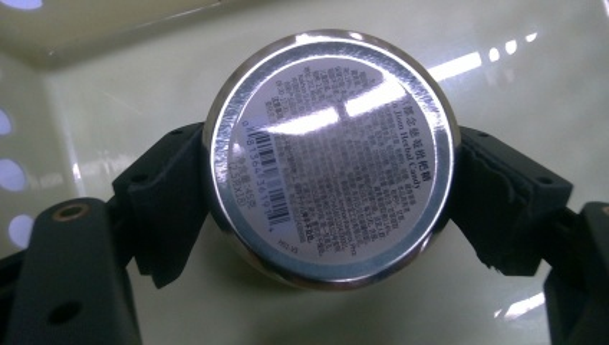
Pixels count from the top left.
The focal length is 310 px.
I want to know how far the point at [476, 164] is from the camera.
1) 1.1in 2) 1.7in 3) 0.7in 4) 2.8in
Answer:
4
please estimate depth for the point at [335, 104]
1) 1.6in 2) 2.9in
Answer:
2
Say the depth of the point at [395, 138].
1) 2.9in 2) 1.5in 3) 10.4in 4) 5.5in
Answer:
1
